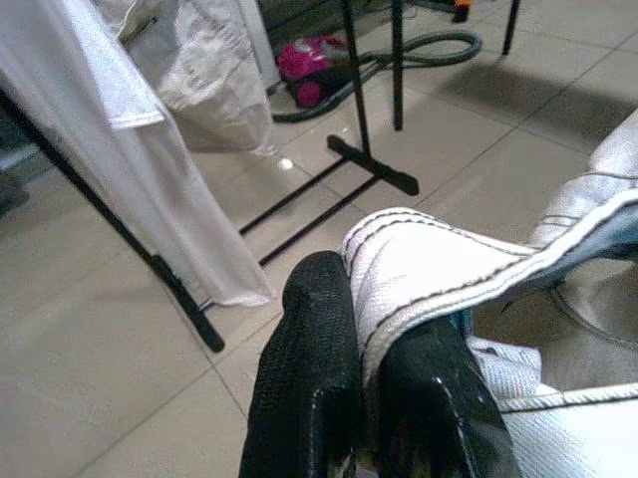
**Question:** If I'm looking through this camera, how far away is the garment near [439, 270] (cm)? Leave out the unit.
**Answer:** 7.2

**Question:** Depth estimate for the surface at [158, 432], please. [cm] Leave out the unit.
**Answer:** 81.3

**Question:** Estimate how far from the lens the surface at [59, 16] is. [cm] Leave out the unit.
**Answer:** 49.9

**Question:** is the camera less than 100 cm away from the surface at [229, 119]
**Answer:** Yep

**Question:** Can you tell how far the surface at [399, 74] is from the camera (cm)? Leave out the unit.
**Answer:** 109.0

